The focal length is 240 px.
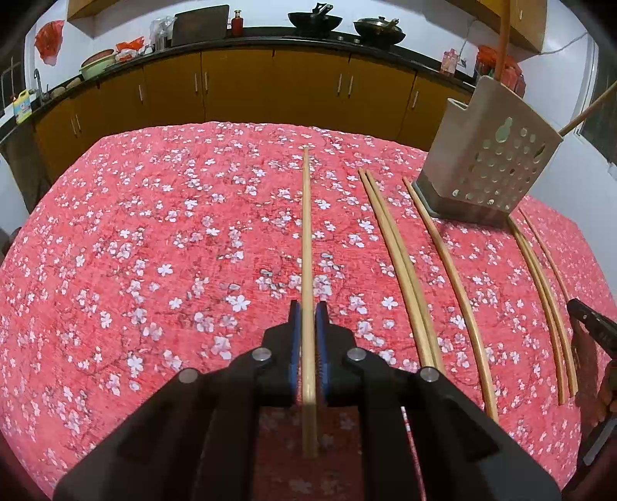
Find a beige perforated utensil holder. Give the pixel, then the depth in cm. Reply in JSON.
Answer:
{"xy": [490, 162], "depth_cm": 15.1}

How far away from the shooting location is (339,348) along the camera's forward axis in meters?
0.084

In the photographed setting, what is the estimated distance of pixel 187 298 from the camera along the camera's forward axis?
125mm

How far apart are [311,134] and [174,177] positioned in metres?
0.173

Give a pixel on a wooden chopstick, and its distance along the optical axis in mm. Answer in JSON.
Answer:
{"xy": [307, 231], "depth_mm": 162}

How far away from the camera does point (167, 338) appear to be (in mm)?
108

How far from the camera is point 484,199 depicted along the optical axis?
0.187 meters

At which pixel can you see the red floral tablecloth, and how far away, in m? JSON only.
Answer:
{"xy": [173, 231], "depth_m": 0.155}

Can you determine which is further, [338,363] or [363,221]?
[363,221]

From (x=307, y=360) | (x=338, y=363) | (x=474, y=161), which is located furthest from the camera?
(x=474, y=161)

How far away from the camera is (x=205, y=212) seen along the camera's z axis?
17.1cm

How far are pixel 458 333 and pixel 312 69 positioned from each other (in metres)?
1.260

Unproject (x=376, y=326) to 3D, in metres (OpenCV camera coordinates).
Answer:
(0.040, 0.044, 0.129)

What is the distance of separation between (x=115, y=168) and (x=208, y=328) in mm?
243

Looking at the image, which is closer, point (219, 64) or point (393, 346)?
point (393, 346)

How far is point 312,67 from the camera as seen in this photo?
3.029 ft

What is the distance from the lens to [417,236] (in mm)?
183

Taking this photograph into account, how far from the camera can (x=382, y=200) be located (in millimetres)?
204

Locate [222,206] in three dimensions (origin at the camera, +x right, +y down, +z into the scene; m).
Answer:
(-0.068, -0.036, 0.177)

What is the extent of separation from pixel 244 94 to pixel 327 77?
0.439m
